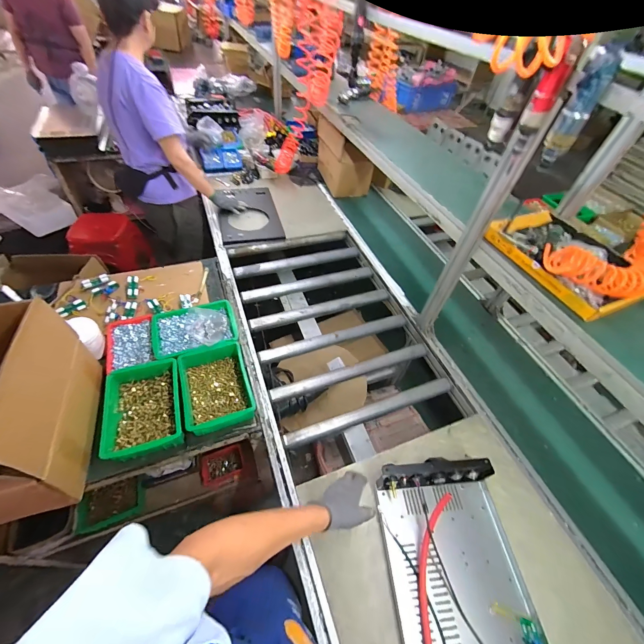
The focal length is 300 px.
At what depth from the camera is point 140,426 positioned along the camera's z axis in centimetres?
81.1

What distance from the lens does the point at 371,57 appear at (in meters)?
1.71

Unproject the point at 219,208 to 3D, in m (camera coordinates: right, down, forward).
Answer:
(-0.534, -0.587, 1.565)

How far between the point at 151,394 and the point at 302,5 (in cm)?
220.0

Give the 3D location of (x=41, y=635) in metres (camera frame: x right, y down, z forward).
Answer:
(-0.160, 0.179, 0.172)

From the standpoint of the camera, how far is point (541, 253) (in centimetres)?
72.7

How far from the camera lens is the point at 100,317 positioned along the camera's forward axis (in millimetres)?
1010

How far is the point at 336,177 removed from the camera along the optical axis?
1719 mm

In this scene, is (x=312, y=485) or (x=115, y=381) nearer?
(x=312, y=485)

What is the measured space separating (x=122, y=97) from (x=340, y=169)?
1.00 metres

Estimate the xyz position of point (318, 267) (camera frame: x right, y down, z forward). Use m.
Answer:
(-0.020, -0.277, 1.535)

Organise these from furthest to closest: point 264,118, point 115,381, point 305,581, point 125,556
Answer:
point 264,118 → point 115,381 → point 305,581 → point 125,556

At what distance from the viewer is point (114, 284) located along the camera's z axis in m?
1.10

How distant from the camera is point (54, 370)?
0.68 metres

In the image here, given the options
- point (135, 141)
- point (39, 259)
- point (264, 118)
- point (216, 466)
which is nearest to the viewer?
point (216, 466)

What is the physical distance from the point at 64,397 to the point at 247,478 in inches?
26.94

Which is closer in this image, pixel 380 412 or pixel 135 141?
pixel 380 412

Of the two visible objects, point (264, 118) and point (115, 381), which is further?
point (264, 118)

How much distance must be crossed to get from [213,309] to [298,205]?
2.955 ft

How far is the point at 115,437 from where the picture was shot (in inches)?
30.22

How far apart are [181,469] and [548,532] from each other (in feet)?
3.69

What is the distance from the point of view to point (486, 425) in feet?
3.01

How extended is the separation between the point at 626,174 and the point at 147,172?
102.37 inches
